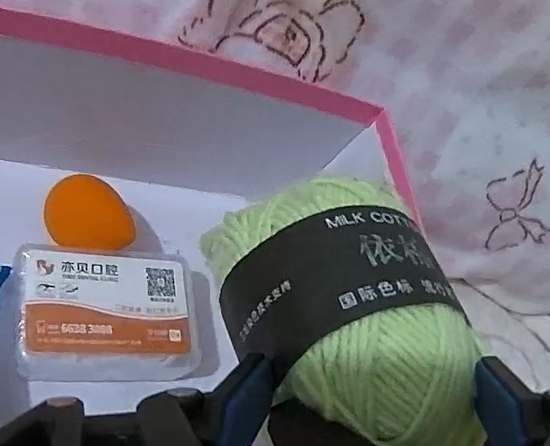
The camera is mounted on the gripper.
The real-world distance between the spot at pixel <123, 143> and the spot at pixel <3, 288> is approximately 102 millimetres.
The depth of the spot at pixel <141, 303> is 255 millimetres.
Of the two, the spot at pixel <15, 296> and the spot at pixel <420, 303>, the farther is the spot at pixel <15, 296>.
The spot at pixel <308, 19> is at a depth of 302 millimetres.
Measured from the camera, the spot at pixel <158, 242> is 314 millimetres away.
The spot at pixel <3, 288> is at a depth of 240 millimetres.
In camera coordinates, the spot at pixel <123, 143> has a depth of 292 millimetres.
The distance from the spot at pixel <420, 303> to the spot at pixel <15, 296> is 183 millimetres.
